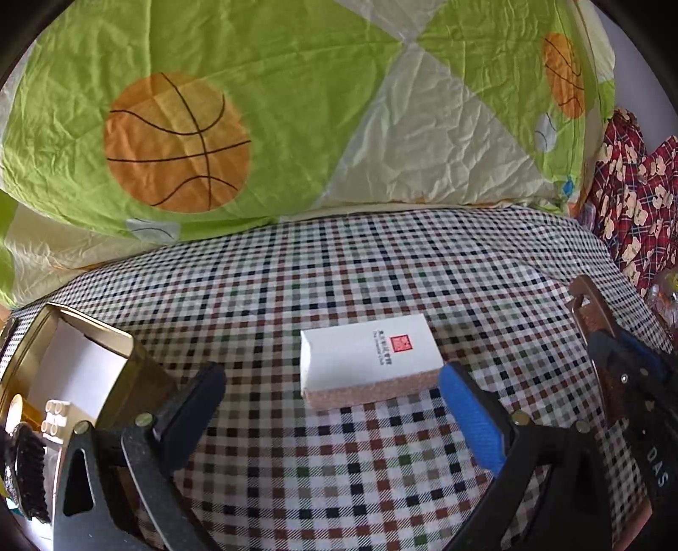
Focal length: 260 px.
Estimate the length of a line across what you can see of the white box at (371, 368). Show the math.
Actual size ≈ 4.6 cm
Edge pixels: (364, 322), (376, 401)
Apparent size = √((376 − 364)² + (401 − 322)²) = 80 px
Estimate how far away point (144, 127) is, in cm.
15.9
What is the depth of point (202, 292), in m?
0.221
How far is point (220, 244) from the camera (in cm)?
27.9
